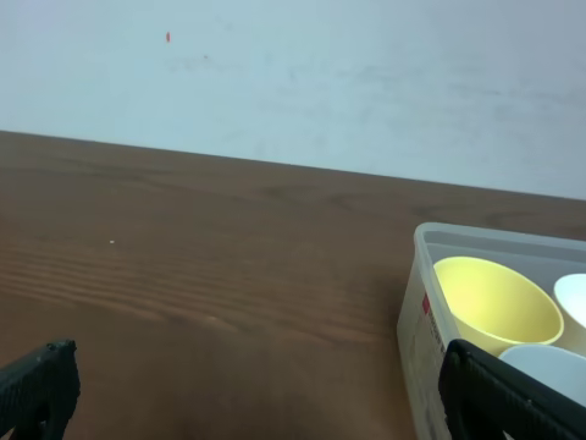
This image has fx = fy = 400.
**How far apart are the fingertips and the container at 546,257? (Unit: mm) A rough figure will do.**
290 mm

**fingertips—the yellow cup at 504,311 distance? (Unit: mm) A rough figure will do.**
234 mm

